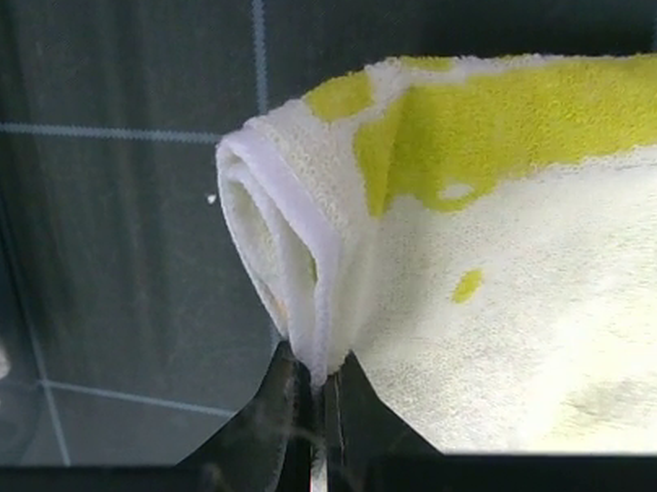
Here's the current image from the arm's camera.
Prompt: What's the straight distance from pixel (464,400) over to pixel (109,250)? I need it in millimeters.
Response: 136 mm

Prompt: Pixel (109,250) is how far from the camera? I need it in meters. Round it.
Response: 0.23 m

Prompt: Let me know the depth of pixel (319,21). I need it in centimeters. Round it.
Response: 18 cm

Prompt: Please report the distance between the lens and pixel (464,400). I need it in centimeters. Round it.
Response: 17 cm

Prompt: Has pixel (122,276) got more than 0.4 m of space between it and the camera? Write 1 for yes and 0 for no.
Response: 0

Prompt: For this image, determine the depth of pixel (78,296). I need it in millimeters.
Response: 243 mm

